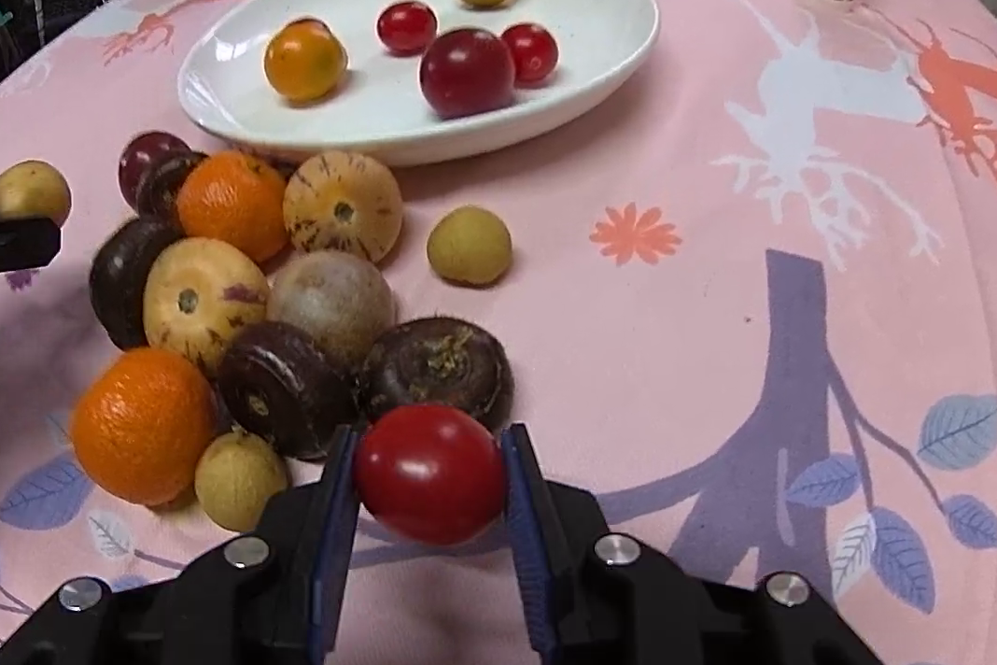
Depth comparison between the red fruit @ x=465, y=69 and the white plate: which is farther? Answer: the white plate
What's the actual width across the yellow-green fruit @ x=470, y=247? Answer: 28 millimeters
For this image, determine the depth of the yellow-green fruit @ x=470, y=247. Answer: 186 millimeters
